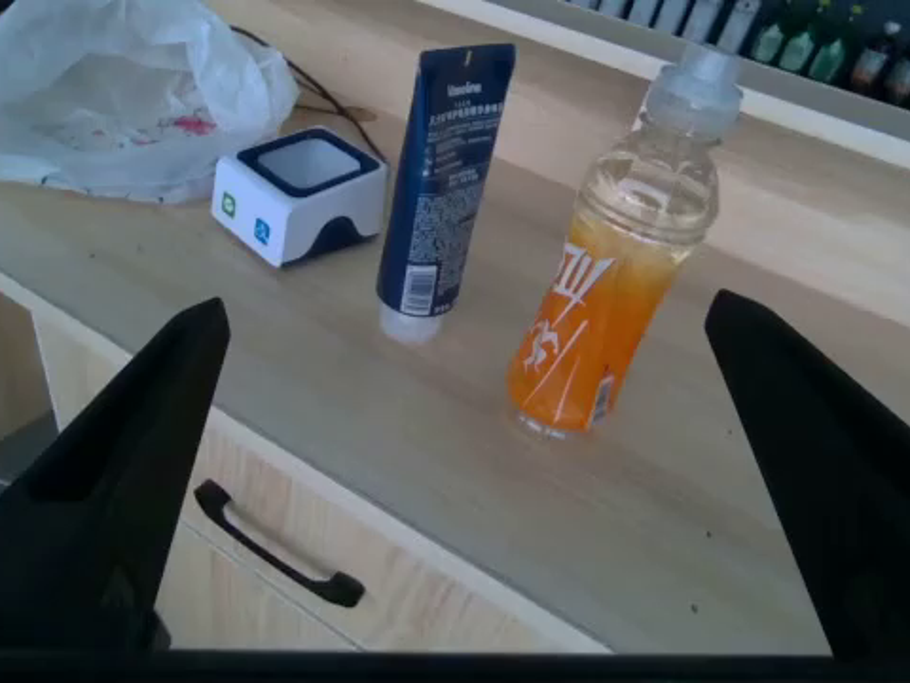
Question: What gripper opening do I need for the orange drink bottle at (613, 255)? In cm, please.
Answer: 6.0cm

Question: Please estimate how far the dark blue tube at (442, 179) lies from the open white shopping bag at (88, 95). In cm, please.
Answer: 49.8cm

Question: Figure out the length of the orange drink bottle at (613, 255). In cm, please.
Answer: 21.9cm

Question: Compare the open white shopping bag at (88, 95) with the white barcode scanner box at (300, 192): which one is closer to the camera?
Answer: The white barcode scanner box

